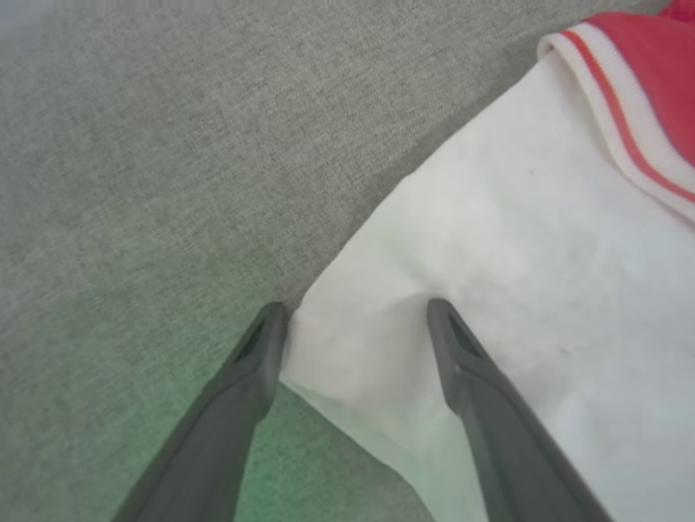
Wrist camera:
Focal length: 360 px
pixel (325, 84) camera distance (centimeters): 13
pixel (51, 456) camera distance (centimeters): 12
pixel (14, 149) camera distance (centimeters): 13
pixel (135, 118) camera distance (centimeters): 13
pixel (504, 235) camera distance (centimeters): 11
pixel (33, 396) camera distance (centimeters): 12
range to pixel (394, 478) (centimeters): 11
